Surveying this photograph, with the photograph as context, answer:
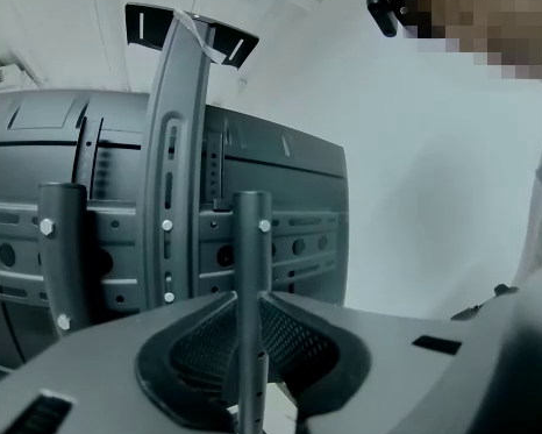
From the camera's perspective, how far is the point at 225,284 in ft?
0.811

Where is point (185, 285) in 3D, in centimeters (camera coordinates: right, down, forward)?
(-11.2, 9.4, 21.0)

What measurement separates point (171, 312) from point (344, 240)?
0.593 metres

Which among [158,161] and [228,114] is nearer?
[158,161]

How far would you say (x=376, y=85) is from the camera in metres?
0.604

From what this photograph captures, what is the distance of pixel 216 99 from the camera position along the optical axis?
209.4 centimetres

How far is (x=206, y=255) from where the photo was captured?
0.762ft

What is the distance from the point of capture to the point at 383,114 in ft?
1.995

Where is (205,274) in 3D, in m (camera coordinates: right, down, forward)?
(-0.091, 0.082, 0.232)

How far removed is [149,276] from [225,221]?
0.125 m

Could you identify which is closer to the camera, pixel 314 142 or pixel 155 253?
pixel 155 253

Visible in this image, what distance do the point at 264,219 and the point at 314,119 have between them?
3.071ft

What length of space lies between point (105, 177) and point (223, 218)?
8.55 inches

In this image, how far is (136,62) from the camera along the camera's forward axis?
1264 millimetres

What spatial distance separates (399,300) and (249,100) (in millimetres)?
2008

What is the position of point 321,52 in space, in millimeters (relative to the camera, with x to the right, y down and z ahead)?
(345, -991, 802)

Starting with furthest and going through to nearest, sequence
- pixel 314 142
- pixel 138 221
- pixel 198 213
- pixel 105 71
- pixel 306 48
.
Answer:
1. pixel 105 71
2. pixel 306 48
3. pixel 314 142
4. pixel 198 213
5. pixel 138 221

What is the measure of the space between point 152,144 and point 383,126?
80.9cm

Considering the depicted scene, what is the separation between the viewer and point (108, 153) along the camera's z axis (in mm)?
209

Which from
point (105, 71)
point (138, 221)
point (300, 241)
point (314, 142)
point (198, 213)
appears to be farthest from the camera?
point (105, 71)

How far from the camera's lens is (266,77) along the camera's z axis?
1.322 meters

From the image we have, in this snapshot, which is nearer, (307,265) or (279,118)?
(307,265)

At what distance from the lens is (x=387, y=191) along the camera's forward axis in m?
0.628
